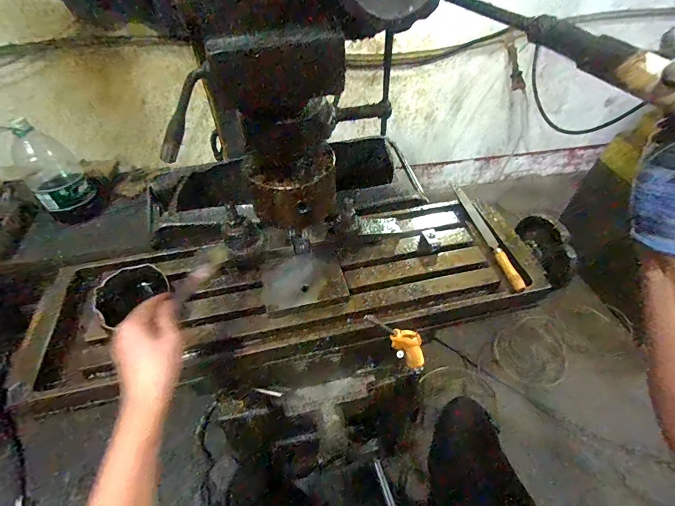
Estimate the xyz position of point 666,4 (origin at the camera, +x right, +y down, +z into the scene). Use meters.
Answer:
(1.416, -1.069, 1.485)

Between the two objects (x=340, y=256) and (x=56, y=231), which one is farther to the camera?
(x=56, y=231)

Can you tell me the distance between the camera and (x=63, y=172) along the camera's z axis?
4.131 ft

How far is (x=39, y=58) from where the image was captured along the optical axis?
1.295m

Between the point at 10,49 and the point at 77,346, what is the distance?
1374 millimetres

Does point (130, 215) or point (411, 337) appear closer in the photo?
point (411, 337)

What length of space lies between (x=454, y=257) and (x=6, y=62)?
1.880 m

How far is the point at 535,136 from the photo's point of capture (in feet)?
6.717

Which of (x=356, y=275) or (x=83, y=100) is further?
(x=83, y=100)

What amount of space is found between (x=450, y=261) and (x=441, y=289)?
65 millimetres

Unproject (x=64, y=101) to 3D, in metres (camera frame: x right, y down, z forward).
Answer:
(-1.121, -0.621, 1.413)

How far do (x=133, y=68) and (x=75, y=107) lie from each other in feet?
0.981

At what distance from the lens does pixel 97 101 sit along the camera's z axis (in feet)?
4.769

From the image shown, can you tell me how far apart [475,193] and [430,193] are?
12.64 inches

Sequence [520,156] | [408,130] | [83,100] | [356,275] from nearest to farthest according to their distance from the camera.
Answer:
[356,275] → [83,100] → [408,130] → [520,156]

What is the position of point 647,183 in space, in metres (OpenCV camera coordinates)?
(0.221, -0.050, 0.246)

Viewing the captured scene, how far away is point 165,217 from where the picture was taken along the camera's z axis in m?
0.678

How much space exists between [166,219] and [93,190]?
92.1 cm

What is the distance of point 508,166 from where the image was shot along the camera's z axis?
86.28 inches

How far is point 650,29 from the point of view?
1662 mm

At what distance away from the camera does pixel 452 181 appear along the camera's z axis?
2124 mm

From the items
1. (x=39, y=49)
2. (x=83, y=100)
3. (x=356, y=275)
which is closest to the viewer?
(x=356, y=275)

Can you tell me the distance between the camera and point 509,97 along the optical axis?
6.037 ft
